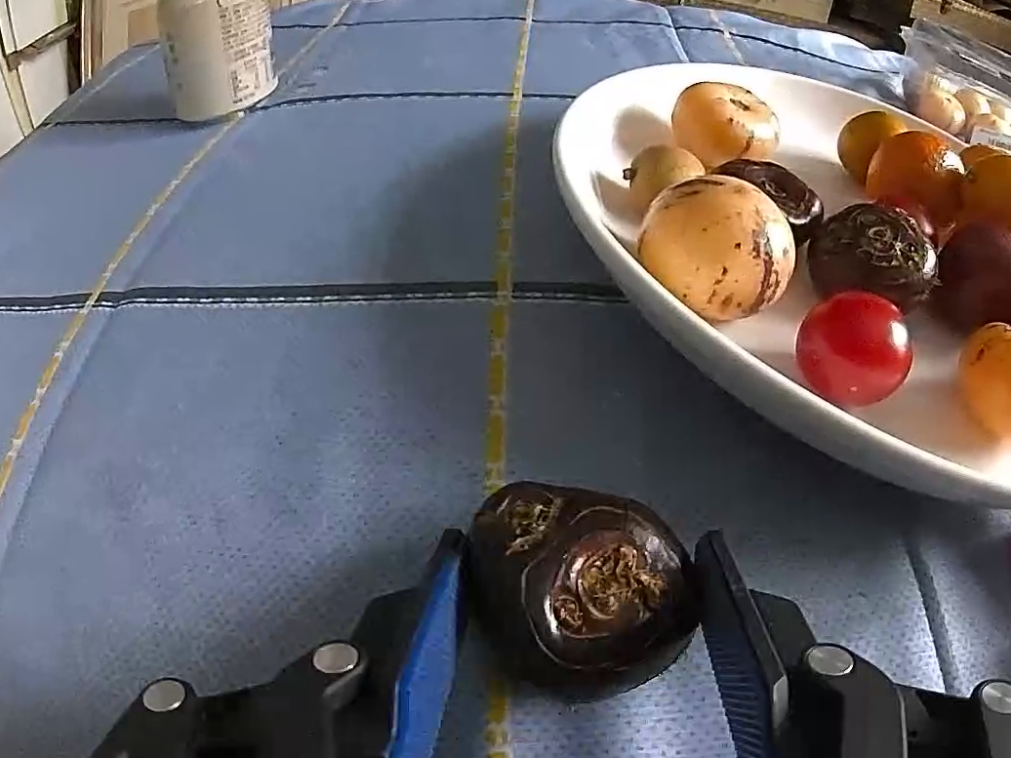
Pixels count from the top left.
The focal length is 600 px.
### With two side-by-side cameras at this spot, which would have the smaller pixel offset between views: the orange fruit @ [915, 167] or the dark brown fruit @ [585, 603]?
The orange fruit

### If a torch held at the camera lights two identical objects, which ends up lit more weakly, the orange fruit @ [915, 167] or the dark brown fruit @ [585, 603]?
The orange fruit

